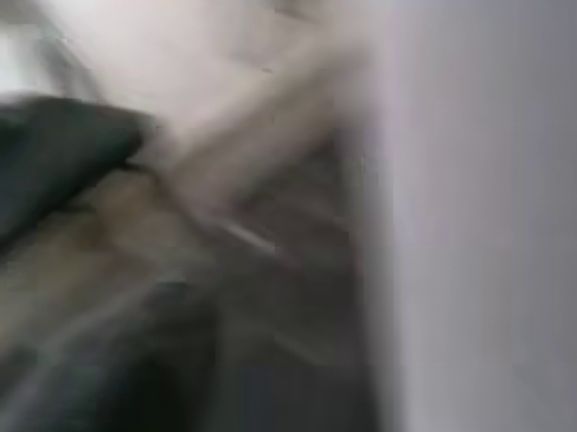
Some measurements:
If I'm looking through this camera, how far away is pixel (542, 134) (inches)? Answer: 2.2
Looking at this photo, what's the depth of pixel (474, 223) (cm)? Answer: 4.7
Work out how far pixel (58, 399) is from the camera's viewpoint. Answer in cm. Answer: 7.3
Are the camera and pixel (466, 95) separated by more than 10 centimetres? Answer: no
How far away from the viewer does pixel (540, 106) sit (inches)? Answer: 2.2
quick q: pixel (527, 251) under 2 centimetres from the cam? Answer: no
